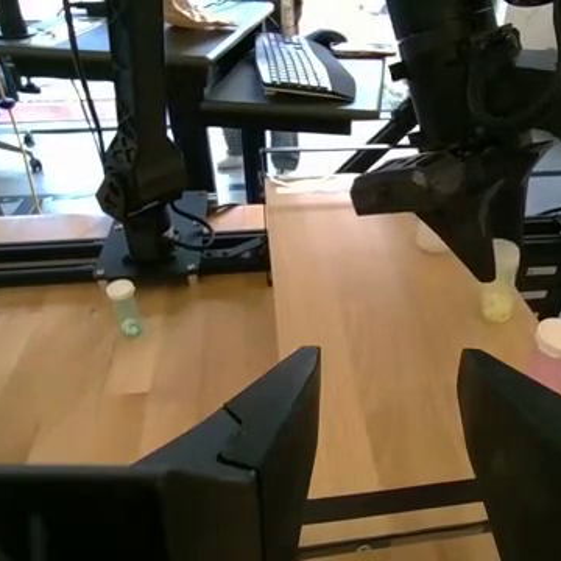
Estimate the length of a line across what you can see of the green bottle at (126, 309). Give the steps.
Actual size ≈ 6.8 cm
Endpoints: (117, 279), (135, 336)
Size in the image = √((135 − 117)² + (336 − 279)²) = 60 px
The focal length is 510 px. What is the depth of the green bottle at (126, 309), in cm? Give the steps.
Depth = focal length × actual size / size in the image = 510 × 6.8 / 60 = 57.8 cm
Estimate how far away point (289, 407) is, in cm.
7.5
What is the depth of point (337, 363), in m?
0.343
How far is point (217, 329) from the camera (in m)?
0.577
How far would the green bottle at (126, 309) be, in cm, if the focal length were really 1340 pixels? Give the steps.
Depth = focal length × actual size / size in the image = 1340 × 6.8 / 60 = 151.9 cm
